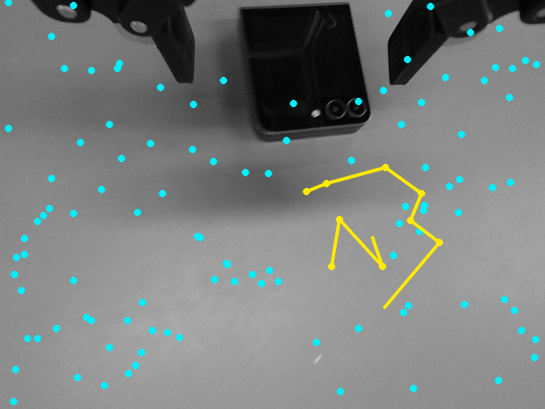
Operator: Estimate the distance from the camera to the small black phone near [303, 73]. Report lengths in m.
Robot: About 0.195 meters.
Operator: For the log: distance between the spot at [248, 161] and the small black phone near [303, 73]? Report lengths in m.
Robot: About 0.062 meters.
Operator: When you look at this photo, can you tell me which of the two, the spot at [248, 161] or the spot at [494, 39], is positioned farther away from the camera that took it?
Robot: The spot at [494, 39].
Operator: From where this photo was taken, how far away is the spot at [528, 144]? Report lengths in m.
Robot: About 0.224 meters.
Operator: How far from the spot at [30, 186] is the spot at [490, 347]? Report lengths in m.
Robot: About 0.283 meters.
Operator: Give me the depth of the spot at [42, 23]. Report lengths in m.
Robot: About 0.194 meters.
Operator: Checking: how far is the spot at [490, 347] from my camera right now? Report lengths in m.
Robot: About 0.198 meters.
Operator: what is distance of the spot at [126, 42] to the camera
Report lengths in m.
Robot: About 0.199 meters.
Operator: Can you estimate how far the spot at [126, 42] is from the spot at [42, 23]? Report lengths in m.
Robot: About 0.048 meters.
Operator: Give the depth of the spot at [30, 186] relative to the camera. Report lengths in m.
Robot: About 0.180 meters.
